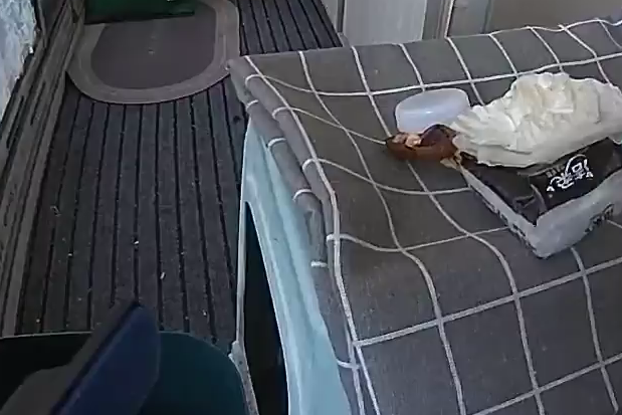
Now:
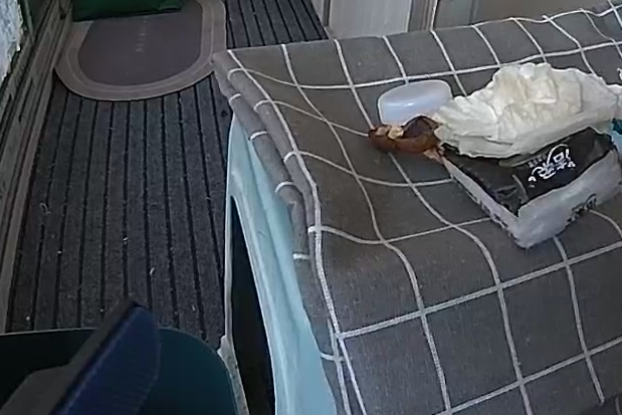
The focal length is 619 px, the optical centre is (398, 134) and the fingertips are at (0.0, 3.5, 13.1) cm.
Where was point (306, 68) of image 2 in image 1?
[324, 75]
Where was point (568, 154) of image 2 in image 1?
[586, 164]
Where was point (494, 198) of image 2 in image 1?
[512, 207]
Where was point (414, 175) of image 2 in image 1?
[431, 183]
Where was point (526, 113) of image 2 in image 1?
[544, 123]
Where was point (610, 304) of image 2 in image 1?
out of view
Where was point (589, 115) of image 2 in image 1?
[607, 125]
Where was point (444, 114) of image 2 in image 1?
[462, 122]
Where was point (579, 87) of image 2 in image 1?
[597, 98]
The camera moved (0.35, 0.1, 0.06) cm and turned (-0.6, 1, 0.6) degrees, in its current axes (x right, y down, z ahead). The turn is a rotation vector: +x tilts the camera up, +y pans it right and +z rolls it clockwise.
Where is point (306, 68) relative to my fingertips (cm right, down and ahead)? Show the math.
Same point in image 1: (324, 75)
Lens distortion: small
With the camera's turn undone = (324, 75) rotated by (0.6, -1, -0.6) degrees = (312, 69)
Shift in x = 312 − 306 = 6 px, too small to triangulate
Depth by eye ≈ 34.4 cm
Right of the camera = (x − centre x) × depth ÷ focal length = (306 − 398) × 34.4 ÷ 619 = -5.1 cm
Down from the camera = (y − centre y) × depth ÷ focal length = (68 − 134) × 34.4 ÷ 619 = -3.7 cm
Offset = (right, down, depth) − fingertips = (-5.1, -3.7, 34.4) − (0.0, 3.5, 13.1) = (-5.1, -7.2, 21.3) cm
Between the fingers? no
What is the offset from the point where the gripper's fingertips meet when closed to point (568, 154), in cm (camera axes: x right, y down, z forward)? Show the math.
Same point in image 1: (586, 164)
Lens distortion: small
With the camera's turn undone = (586, 164) rotated by (0.6, -1, -0.6) degrees = (574, 155)
Shift in x = 574 − 568 = 6 px, too small to triangulate
Depth by eye ≈ 24.2 cm
Right of the camera ≈ 6.8 cm
Down from the camera ≈ 0.8 cm
Offset = (right, down, depth) − fingertips = (6.8, 0.8, 24.2) − (0.0, 3.5, 13.1) = (6.8, -2.7, 11.1) cm
Between the fingers? no
